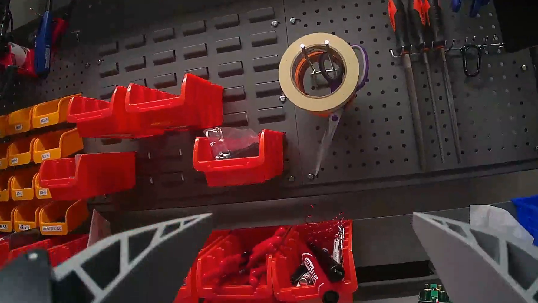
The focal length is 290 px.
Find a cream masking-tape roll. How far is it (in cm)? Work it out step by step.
Position in the image: (292, 62)
Edges: (280, 60), (357, 84)
Apparent size = √((357 - 280)² + (84 - 60)²) = 81 px
Actual size ≈ 11.6 cm
Distance from the camera = focal length × actual size / apparent size = 290 × 11.6 / 81 = 41.5 cm
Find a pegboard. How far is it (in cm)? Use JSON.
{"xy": [155, 29], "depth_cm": 60.3}
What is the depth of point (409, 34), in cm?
51.4
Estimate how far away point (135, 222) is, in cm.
58.8
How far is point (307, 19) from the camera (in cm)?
56.4
